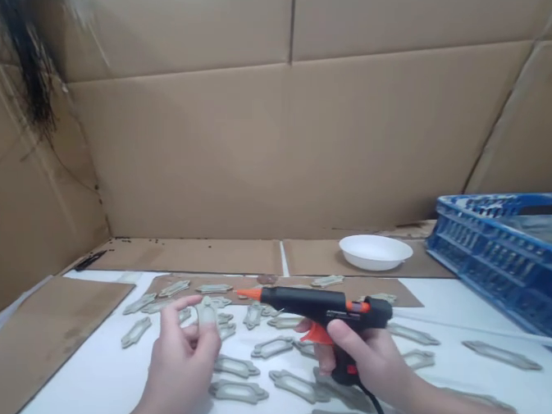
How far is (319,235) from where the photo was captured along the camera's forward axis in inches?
25.20

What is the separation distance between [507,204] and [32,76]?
875 mm

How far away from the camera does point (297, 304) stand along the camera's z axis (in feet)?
0.70

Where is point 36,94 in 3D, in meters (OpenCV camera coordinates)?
(-0.369, -0.232, 0.376)

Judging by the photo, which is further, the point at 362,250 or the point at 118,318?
the point at 362,250

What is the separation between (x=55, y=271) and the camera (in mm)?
439

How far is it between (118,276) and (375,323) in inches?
17.53

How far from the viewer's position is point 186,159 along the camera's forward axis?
558 mm

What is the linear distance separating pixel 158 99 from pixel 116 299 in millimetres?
495

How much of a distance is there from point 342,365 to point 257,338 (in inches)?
5.13

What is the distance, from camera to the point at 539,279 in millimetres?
367

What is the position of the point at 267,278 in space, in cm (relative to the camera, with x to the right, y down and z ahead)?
(-1.6, 17.3, 45.6)

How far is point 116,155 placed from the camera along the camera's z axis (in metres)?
0.55

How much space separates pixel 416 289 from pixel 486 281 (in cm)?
10.2

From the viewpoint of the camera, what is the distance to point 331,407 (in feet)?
0.75

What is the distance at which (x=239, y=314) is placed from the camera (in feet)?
1.15

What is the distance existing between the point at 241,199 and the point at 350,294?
13.21 inches

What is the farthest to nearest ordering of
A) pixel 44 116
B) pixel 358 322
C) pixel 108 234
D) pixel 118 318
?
pixel 108 234
pixel 44 116
pixel 118 318
pixel 358 322

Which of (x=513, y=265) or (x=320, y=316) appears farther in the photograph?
(x=513, y=265)

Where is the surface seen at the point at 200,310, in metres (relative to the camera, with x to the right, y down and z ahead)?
(-0.077, 0.141, 0.239)

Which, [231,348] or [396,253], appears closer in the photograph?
[231,348]

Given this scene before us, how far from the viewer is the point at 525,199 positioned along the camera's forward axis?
60.5 cm

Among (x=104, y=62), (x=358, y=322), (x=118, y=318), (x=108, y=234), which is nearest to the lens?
(x=358, y=322)
